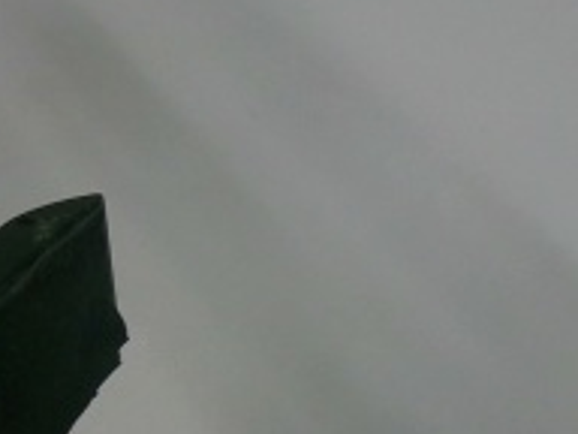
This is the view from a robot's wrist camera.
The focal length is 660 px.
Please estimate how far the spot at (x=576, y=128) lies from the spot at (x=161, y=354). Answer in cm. 17 centimetres
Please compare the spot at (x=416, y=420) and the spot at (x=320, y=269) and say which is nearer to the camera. The spot at (x=416, y=420)
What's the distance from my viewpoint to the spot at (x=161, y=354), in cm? 22 centimetres
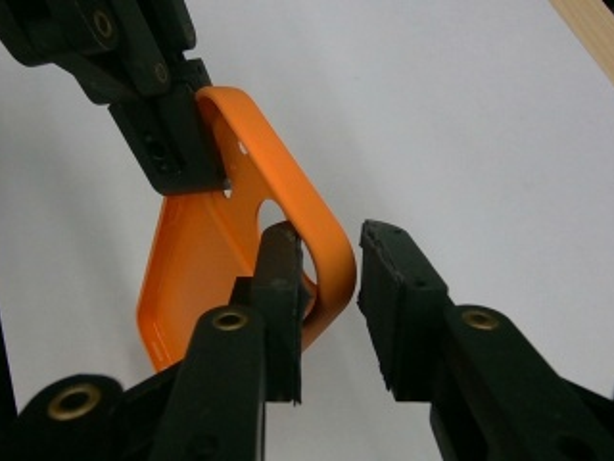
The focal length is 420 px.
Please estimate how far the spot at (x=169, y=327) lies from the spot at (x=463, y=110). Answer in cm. 27 centimetres
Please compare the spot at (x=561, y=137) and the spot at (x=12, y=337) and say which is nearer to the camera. The spot at (x=12, y=337)
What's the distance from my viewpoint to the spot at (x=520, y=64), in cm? 36 centimetres
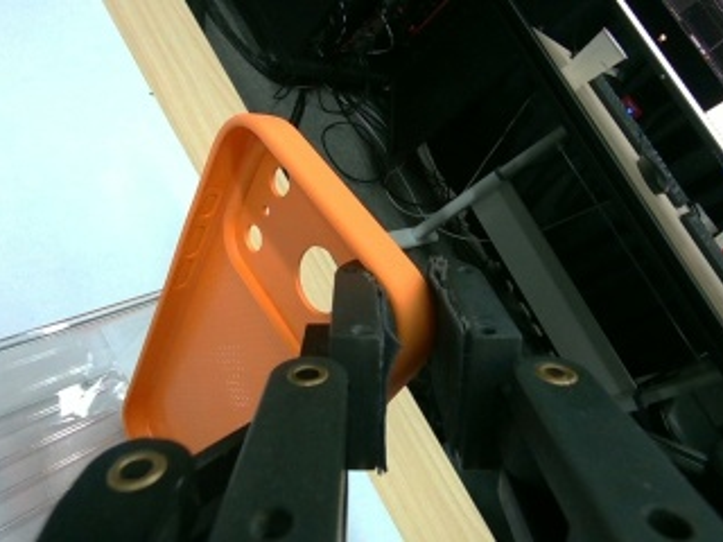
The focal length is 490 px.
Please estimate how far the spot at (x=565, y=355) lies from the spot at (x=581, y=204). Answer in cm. 47 centimetres
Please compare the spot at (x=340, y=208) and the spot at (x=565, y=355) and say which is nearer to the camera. The spot at (x=340, y=208)
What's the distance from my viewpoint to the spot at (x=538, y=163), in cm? 154 centimetres
